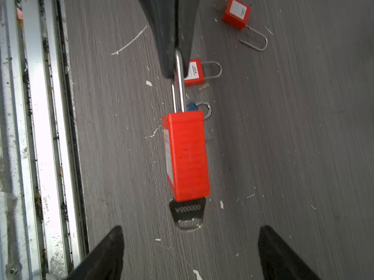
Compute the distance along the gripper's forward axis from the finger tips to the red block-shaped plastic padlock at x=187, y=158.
2.3 cm.
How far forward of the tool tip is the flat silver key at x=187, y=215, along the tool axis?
1.5 cm.
